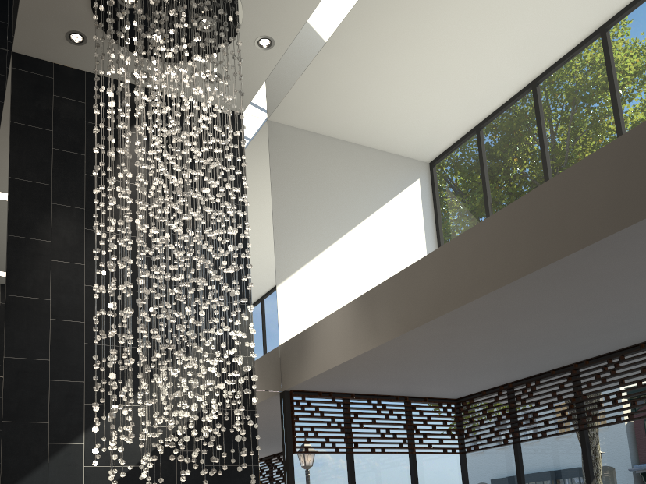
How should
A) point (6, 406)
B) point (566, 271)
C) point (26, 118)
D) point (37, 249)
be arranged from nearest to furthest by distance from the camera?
point (566, 271), point (6, 406), point (37, 249), point (26, 118)

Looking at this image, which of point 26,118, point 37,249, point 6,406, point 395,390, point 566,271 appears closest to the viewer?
point 566,271

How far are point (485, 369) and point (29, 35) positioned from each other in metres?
5.23

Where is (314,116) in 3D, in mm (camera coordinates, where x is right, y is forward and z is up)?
(-94, 8113, 1362)

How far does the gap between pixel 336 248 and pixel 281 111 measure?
1600 mm

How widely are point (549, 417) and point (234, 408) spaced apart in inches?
126

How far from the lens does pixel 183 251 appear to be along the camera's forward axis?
6282 millimetres

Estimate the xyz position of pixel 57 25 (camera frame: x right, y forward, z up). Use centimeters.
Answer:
(-238, 662, 188)

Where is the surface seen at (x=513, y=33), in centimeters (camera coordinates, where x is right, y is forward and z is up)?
(183, 715, 194)

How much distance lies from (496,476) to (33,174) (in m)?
5.58

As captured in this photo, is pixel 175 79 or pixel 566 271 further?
pixel 175 79

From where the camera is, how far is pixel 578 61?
7.34m

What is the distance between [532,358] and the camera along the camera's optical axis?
6174mm

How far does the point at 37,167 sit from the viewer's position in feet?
21.3

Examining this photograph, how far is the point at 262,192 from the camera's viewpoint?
7677mm

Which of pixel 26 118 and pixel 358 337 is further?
pixel 26 118

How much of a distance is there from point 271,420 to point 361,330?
5.36 feet

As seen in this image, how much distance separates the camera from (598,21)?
7.09 m

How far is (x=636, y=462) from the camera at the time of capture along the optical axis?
225 inches

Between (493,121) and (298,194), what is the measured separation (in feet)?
7.90

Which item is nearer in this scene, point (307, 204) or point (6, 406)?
point (6, 406)

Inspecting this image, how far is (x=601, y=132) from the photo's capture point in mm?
6880

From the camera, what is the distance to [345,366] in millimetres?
5990
